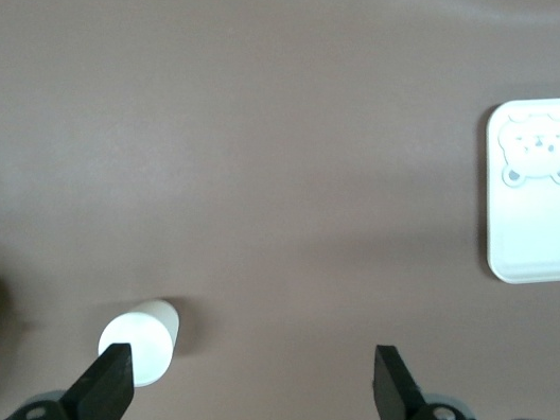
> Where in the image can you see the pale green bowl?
I can't answer that: there isn't a pale green bowl in the photo.
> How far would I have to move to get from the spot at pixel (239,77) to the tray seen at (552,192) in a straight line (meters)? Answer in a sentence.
The distance of the spot at pixel (239,77) from the tray seen at (552,192) is about 0.409 m.
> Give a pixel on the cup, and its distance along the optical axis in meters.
(142,336), 0.421 m
